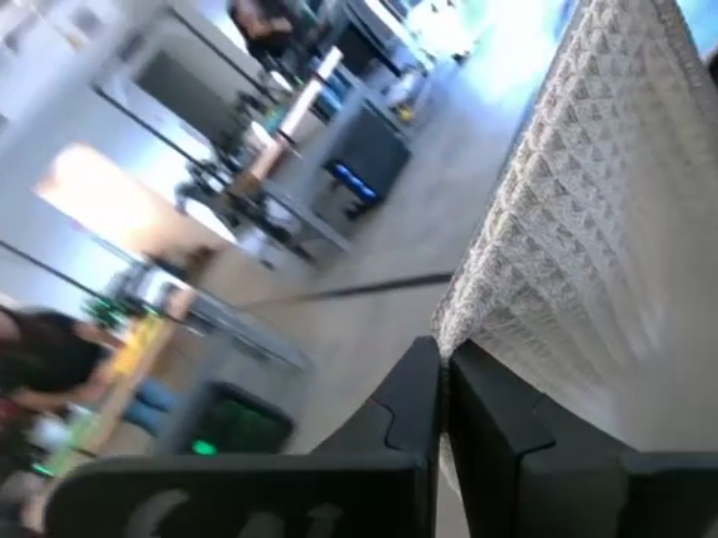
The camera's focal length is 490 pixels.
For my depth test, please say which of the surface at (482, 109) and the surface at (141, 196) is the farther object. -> The surface at (141, 196)
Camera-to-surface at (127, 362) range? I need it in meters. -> 2.58 m
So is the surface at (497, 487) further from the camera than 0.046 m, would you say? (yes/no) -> Yes
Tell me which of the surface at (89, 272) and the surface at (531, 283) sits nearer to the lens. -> The surface at (531, 283)
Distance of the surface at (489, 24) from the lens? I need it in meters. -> 3.87 m
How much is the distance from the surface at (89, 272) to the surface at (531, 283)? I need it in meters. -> 3.78 m
